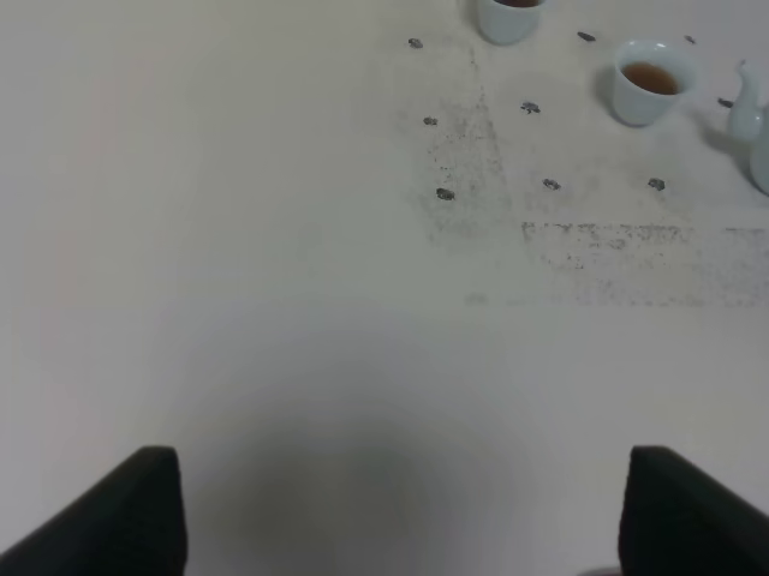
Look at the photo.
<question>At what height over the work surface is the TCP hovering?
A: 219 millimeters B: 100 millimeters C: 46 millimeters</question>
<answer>A</answer>
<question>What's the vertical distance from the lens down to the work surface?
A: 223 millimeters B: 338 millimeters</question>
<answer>B</answer>
